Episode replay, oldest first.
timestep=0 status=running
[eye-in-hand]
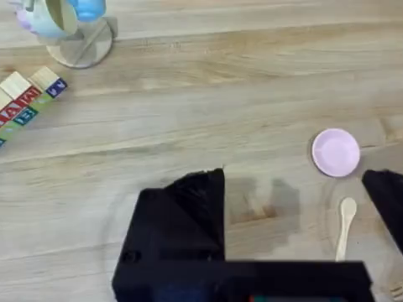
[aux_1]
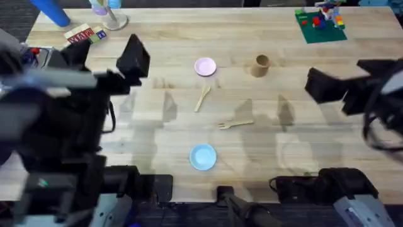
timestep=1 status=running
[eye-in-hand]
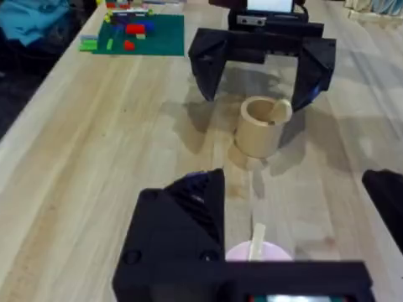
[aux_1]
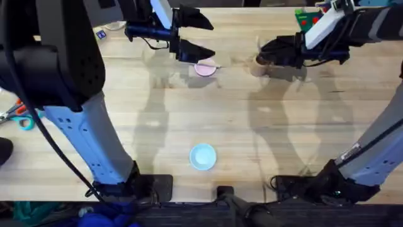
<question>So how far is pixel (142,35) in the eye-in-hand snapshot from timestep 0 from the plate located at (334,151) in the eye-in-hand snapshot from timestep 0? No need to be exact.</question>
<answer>Looks like 0.30 m.</answer>
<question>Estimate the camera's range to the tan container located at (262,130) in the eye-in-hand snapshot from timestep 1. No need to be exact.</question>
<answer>0.36 m or so.</answer>
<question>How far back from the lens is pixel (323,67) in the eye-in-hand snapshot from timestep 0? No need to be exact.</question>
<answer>Close to 0.42 m.</answer>
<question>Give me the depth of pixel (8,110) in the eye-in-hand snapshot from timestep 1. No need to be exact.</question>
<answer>Looks like 1.69 m.</answer>
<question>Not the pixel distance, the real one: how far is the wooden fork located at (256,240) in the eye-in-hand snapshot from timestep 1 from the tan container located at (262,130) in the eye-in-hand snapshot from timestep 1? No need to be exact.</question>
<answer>About 0.13 m apart.</answer>
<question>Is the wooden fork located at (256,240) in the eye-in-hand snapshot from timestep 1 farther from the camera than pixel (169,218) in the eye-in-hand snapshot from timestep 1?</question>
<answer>Yes</answer>
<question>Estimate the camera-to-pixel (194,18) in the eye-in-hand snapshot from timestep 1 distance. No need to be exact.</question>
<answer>0.67 m, roughly.</answer>
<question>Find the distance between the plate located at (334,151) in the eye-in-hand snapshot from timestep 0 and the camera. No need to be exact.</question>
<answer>I'd estimate 0.39 m.</answer>
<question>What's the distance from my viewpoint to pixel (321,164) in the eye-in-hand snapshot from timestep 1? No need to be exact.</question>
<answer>Roughly 0.39 m from the viewpoint.</answer>
